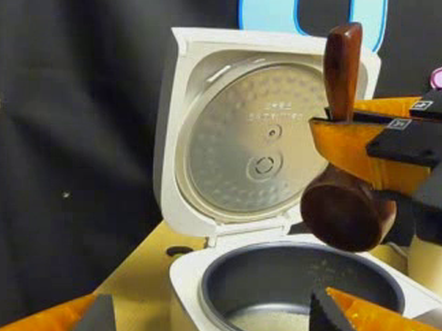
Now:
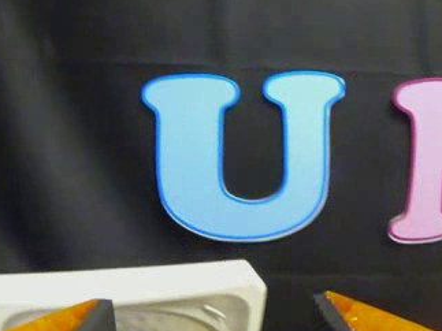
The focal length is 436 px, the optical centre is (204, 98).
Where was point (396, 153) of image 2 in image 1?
[441, 14]
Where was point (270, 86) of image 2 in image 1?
out of view
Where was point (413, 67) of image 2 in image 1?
out of view
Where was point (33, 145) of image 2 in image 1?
out of view
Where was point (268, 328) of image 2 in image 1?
hidden
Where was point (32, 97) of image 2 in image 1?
out of view
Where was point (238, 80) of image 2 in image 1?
out of view
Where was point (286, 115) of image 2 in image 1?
out of view
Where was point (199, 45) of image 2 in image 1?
out of view
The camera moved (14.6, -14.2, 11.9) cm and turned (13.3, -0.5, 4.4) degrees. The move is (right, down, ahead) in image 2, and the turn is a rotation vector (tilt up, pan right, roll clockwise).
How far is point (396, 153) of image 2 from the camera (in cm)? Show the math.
Match in image 1: (441, 14)
Lens distortion: too large to triangulate
Depth ≈ 64.6 cm
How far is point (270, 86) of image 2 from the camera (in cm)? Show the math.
Match in image 1: out of view, so can't triangulate
Depth ≈ 69.9 cm
